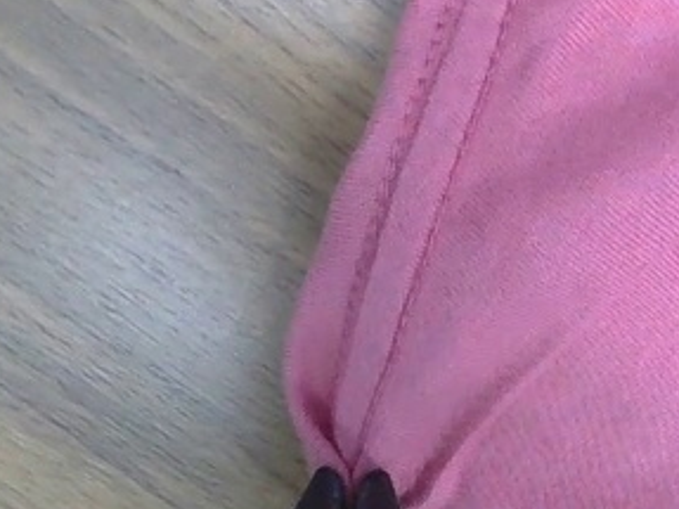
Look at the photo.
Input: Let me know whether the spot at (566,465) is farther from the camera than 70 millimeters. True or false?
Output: True.
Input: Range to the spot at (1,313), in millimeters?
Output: Roughly 148 millimeters.
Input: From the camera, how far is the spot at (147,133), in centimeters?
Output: Roughly 14.0 centimeters.
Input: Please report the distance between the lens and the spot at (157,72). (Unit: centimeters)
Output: Roughly 13.8 centimeters.
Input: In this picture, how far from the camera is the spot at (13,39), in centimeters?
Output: Roughly 13.9 centimeters.
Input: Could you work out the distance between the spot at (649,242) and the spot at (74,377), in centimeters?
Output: Roughly 9.1 centimeters.
